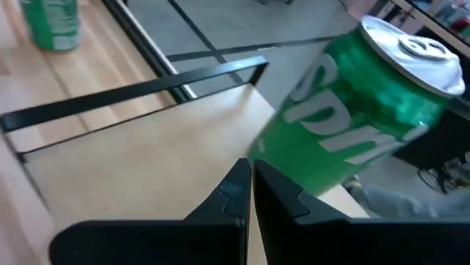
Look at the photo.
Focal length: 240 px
Input: Could you estimate how far the green soda can @ [366, 101] is from the camera?
[A] 4.5 inches [B] 6.8 inches
Output: A
Input: Where does the green soda can @ [366, 101] sit laterally compared with the fingertips?
[A] 2.1 inches left [B] 2.1 inches right
Output: B
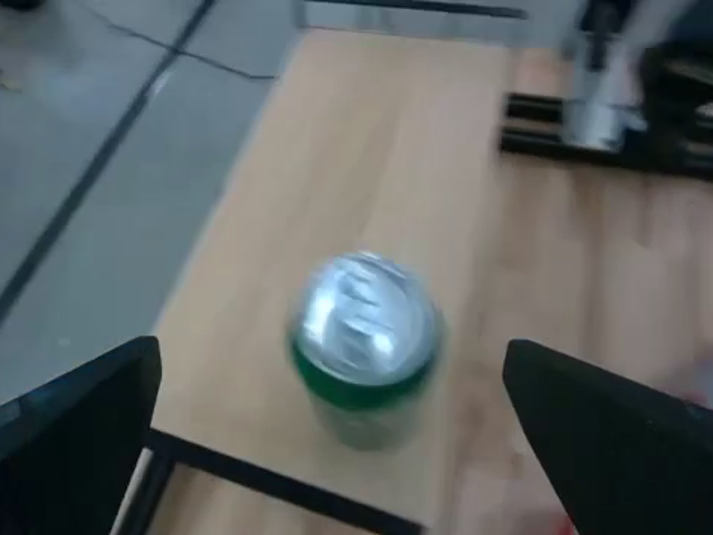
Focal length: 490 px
Input: Could you estimate how far the tall silver can @ [367, 322] is from the camera?
[A] 7.2 inches [B] 63.6 inches [C] 30.8 inches [D] 14.9 inches
Output: A
Input: Where does the tall silver can @ [367, 322] sit laterally compared with the fingertips?
Output: 0.7 inches right
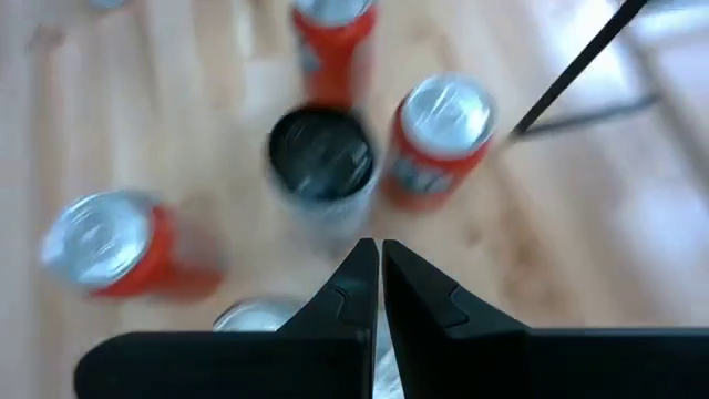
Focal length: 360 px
Input: Could you estimate how far the red can @ [444, 116] is from the camera?
[A] 3.4 inches [B] 8.6 inches [C] 5.4 inches [D] 13.6 inches
Output: B
Input: Where does the red can @ [444, 116] sit laterally compared with the fingertips?
[A] 1.8 inches right [B] 1.8 inches left
Output: A
